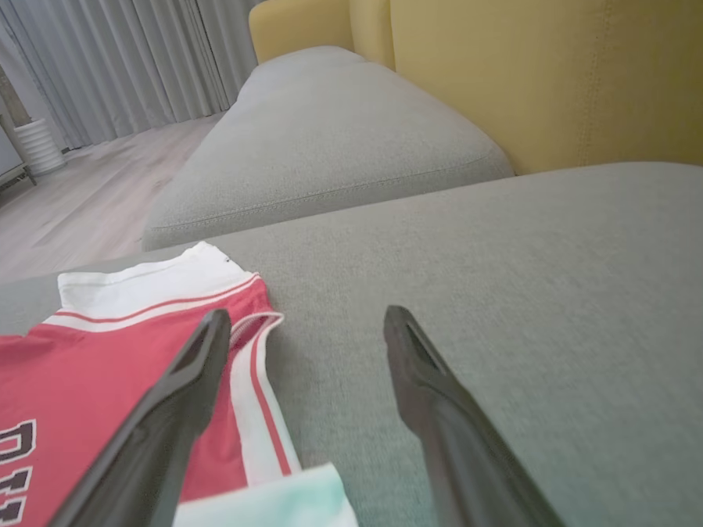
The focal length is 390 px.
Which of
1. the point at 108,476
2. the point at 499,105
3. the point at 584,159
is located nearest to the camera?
the point at 108,476

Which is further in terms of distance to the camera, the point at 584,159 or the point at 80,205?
the point at 80,205

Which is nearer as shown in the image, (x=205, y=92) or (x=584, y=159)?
(x=584, y=159)

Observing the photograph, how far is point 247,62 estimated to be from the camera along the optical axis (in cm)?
320.1

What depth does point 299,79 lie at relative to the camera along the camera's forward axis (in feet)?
4.007

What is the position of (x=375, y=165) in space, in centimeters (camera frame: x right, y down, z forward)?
(3.1, -13.2, 53.8)

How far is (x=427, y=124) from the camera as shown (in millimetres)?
619

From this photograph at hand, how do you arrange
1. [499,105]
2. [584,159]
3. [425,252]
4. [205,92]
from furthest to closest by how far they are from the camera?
[205,92] → [499,105] → [584,159] → [425,252]

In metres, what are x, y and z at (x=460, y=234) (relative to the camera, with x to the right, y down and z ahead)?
(0.077, -0.021, 0.292)

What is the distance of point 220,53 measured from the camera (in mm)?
3143

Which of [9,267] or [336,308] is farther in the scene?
[9,267]

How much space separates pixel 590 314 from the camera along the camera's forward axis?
20.7cm

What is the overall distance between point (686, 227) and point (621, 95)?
0.262 metres

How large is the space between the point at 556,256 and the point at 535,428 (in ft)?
0.423

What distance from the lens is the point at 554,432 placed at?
15.6 centimetres

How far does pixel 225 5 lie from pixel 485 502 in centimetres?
370.8

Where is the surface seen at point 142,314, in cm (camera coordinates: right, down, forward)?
(-13.7, 3.3, 23.7)

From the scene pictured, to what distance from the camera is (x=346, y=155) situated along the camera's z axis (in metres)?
0.563

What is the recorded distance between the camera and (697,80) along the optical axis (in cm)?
43.5

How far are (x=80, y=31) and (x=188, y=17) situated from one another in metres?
0.908

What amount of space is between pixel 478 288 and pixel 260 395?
13.9 cm

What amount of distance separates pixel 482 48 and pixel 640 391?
25.55 inches

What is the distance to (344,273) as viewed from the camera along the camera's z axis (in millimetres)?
264
